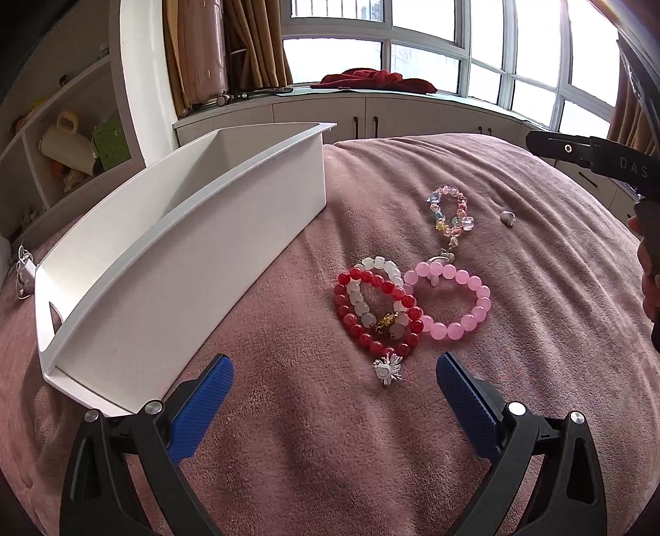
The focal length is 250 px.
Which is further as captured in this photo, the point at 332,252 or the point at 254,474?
the point at 332,252

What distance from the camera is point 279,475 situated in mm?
106

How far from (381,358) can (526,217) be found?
0.860 feet

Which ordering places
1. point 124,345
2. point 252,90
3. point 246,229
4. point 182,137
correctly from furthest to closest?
point 252,90, point 182,137, point 246,229, point 124,345

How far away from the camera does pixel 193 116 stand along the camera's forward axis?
0.67 metres

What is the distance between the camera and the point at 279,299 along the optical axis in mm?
192

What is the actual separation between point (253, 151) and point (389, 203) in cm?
17.9

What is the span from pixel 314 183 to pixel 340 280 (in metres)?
0.11

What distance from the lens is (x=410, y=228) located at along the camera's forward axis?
24.5cm

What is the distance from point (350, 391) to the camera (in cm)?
13.9

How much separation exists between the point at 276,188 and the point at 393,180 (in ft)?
0.62

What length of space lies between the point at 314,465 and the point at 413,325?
0.11 m

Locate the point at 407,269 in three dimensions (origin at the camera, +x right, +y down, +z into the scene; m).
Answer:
(0.064, -0.013, 0.211)

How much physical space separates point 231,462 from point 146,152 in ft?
2.18

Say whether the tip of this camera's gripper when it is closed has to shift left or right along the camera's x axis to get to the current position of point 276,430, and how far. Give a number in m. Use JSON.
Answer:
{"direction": "left", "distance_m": 0.031}

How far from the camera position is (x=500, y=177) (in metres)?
0.31

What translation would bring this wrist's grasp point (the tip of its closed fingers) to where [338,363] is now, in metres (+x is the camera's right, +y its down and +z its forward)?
(0.004, 0.014, 0.022)

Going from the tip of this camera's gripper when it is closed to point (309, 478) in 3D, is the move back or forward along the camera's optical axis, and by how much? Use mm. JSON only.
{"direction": "back", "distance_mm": 27}

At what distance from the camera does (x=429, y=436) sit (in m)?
0.11

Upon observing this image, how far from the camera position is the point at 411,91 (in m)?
0.92

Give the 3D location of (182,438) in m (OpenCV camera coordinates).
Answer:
(-0.048, 0.049, 0.060)

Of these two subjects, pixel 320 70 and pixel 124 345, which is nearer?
pixel 124 345

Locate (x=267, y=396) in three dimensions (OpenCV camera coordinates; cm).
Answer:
(-3.9, 6.7, 13.8)

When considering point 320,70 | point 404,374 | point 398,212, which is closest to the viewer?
point 404,374

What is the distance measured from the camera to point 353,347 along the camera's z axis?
162 millimetres

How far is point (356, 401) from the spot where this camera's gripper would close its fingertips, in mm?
35

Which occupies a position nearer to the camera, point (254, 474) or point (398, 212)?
point (254, 474)
